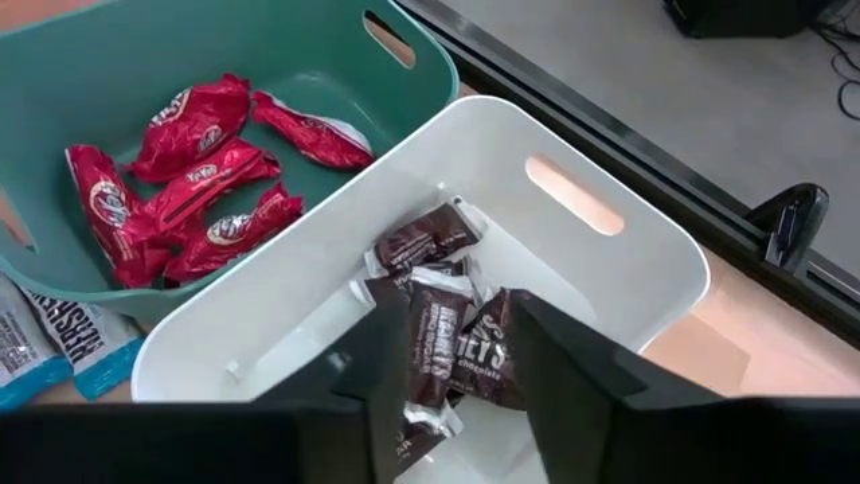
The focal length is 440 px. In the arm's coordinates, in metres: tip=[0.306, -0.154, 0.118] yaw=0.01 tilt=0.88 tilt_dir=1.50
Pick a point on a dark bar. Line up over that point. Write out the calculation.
Dark bar: pixel (433, 336)
Spot straight below the gripper: (432, 388)
Offset right in the picture ≈ 0.001 m
Offset up in the picture ≈ 0.024 m
Picture right, in the arm's axes = (cos(yaw), sin(yaw)) = (cos(0.01), sin(0.01)) = (1.000, 0.010)
Picture up, in the arm's axes = (-sin(yaw), cos(yaw)) = (-0.010, 1.000)
Move = offset right × picture right + offset up × picture up = 0.001 × (1.000, 0.010) + 0.024 × (-0.010, 1.000) = (0.001, 0.024) m
New position = tip + move = (0.306, -0.154) + (0.001, 0.024) = (0.307, -0.130) m
Length of the move = √(0.001² + 0.024²) = 0.024 m
Lined up to begin with (within 0.02 m)? 0.024 ≥ 0.02, so no
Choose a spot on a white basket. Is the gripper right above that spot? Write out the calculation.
White basket: pixel (605, 202)
Spot straight below the gripper: (432, 388)
Offset right in the picture ≈ 0.081 m
Offset up in the picture ≈ 0.081 m
Picture right, in the arm's axes = (cos(yaw), sin(yaw)) = (cos(0.01), sin(0.01)) = (1.000, 0.010)
Picture up, in the arm's axes = (-sin(yaw), cos(yaw)) = (-0.010, 1.000)
Move = offset right × picture right + offset up × picture up = 0.081 × (1.000, 0.010) + 0.081 × (-0.010, 1.000) = (0.080, 0.082) m
New position = tip + move = (0.306, -0.154) + (0.080, 0.082) = (0.386, -0.072) m
Length of the move = √(0.080² + 0.082²) = 0.115 m
Lined up (within 0.02 m)? 0.115 ≥ 0.02, so no
